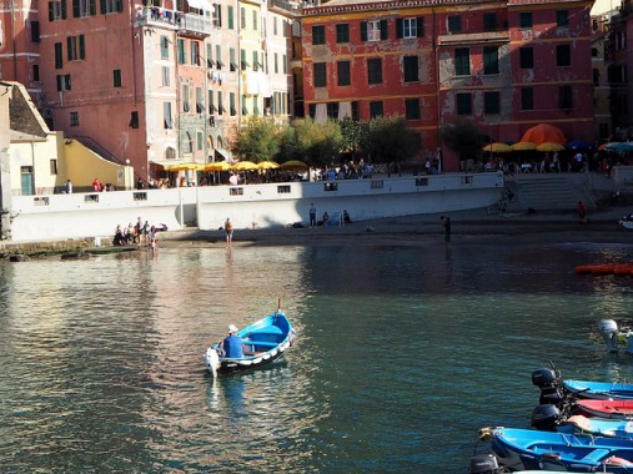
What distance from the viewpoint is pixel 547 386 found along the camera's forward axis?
984 inches

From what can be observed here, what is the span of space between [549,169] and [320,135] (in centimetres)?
1406

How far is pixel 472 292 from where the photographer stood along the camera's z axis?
44297 mm

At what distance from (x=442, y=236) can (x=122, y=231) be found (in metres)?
16.0

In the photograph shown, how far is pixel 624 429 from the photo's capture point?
22766 mm

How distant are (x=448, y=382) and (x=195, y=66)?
49.7 m

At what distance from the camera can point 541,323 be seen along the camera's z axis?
1492 inches

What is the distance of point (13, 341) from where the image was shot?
37.5 m

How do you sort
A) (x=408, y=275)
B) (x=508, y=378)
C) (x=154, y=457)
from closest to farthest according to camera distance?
(x=154, y=457) → (x=508, y=378) → (x=408, y=275)

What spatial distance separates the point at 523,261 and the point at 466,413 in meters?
27.1

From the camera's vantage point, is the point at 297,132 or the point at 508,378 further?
the point at 297,132

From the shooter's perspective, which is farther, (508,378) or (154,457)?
(508,378)

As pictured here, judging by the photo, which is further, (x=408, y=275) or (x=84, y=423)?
(x=408, y=275)

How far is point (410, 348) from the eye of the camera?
34250 millimetres

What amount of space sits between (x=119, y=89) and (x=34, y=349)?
123ft

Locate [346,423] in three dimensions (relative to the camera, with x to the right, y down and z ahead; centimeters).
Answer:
(61, 389, 2645)

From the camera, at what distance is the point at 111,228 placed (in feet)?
207

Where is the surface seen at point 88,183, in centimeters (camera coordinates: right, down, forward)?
(-1312, -304, 7117)

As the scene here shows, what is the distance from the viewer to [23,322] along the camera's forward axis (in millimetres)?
41130

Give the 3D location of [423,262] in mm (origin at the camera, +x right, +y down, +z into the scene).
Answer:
(4533, 1073, 53827)

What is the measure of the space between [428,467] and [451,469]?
421 millimetres

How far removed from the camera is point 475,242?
6057cm

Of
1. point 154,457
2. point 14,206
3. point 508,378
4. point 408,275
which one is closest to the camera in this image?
point 154,457
